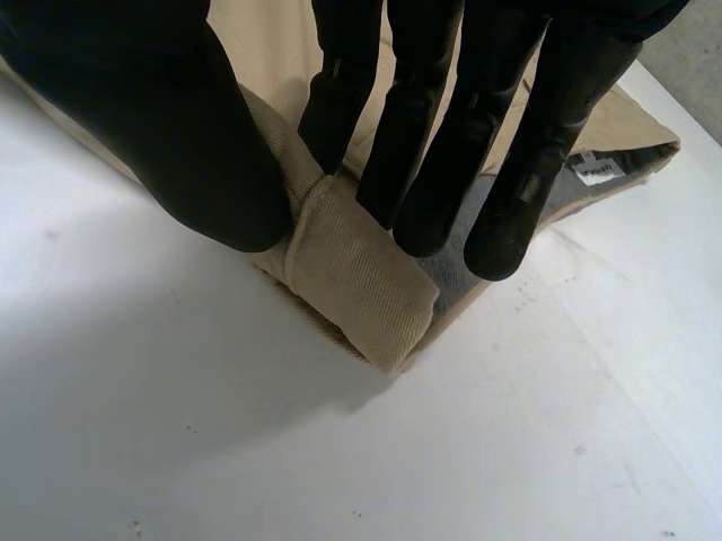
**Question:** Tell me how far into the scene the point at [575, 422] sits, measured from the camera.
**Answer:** 0.170 m

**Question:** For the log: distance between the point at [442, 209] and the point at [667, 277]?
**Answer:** 0.227 m

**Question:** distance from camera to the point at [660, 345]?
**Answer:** 0.229 m

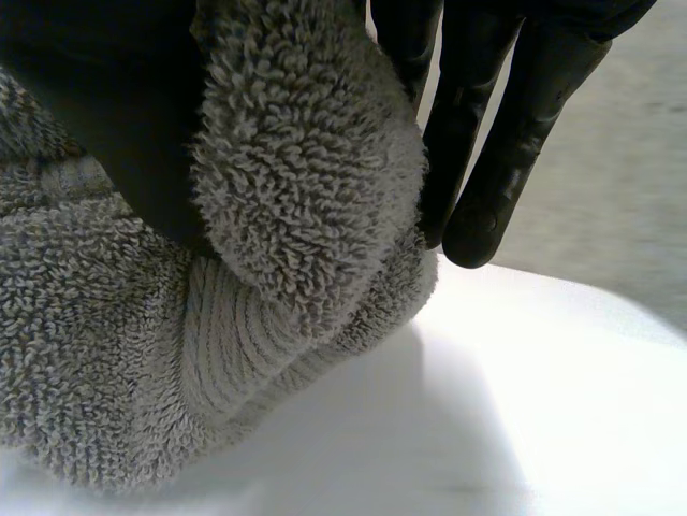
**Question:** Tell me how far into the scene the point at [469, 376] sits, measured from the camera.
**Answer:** 0.231 m

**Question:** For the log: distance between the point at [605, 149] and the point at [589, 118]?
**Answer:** 0.040 m

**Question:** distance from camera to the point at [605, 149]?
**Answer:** 0.469 m

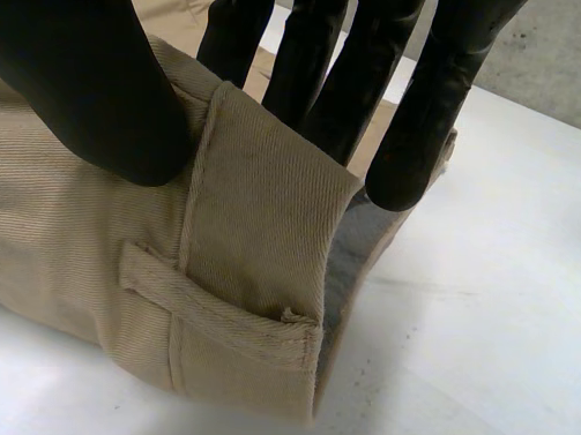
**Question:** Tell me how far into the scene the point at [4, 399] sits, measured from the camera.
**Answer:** 0.131 m

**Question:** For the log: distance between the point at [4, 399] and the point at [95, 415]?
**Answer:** 0.027 m

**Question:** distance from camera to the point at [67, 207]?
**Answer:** 0.111 m

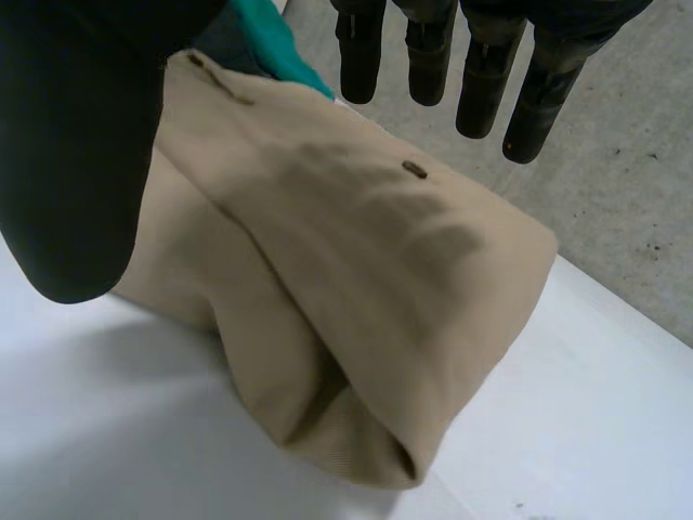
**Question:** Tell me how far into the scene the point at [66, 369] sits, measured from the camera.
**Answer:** 0.111 m

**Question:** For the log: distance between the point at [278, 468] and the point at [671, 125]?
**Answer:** 0.628 m

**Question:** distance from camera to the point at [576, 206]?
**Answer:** 0.594 m

